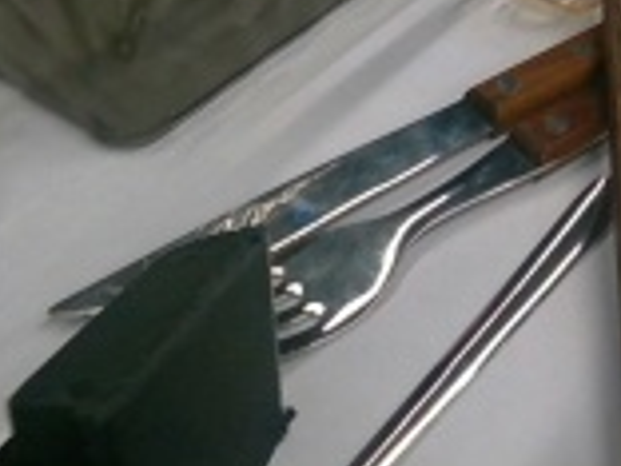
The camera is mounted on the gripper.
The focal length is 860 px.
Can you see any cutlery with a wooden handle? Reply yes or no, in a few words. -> Yes, there is some.
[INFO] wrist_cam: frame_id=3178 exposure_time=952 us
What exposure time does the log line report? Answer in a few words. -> 952 us
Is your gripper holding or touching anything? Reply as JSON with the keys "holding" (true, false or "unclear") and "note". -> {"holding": "unclear", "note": "A dark finger-like part covers some of the fork and knife, but no clear grasp or contact can be seen."}
Need depth of point (447, 145) from the camera. (Unit: inches) Return JSON. -> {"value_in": 8.1}
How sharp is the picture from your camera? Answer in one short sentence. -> It is somewhat blurry and low in resolution, with little fine detail.
How much distance separates the camera from the spot at (423, 408) in inches? Return JSON. -> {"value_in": 6.6}
